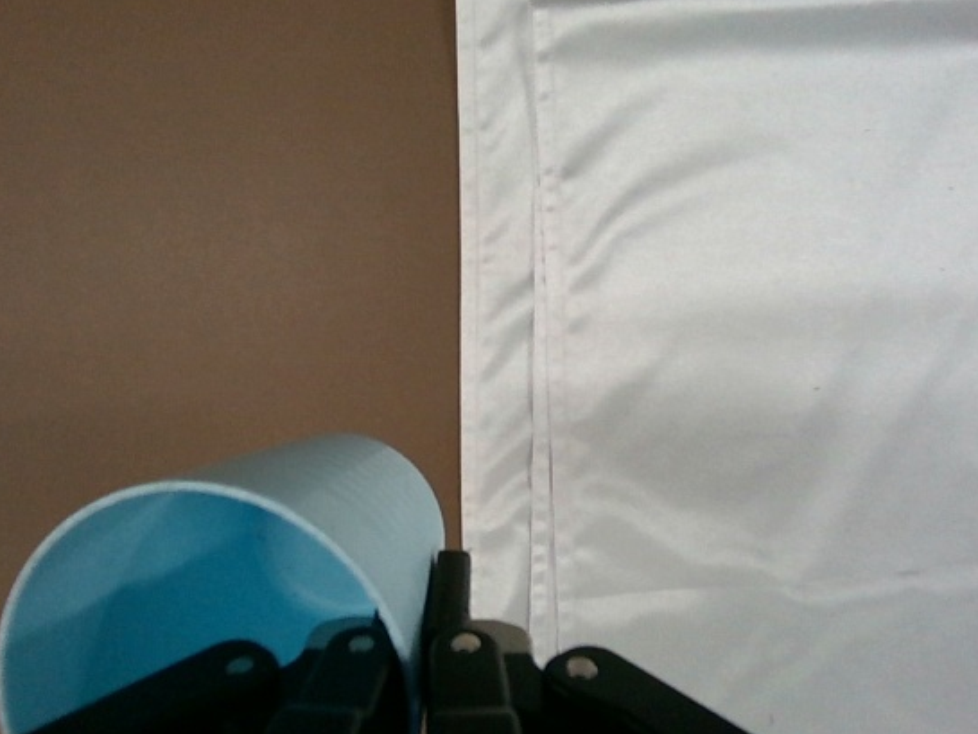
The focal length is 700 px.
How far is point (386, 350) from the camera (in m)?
0.423
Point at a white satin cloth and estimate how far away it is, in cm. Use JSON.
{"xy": [752, 185], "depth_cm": 41.0}
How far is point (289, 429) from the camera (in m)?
0.428
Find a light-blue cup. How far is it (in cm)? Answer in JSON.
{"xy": [271, 544], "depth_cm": 20.7}
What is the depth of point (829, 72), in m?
0.403
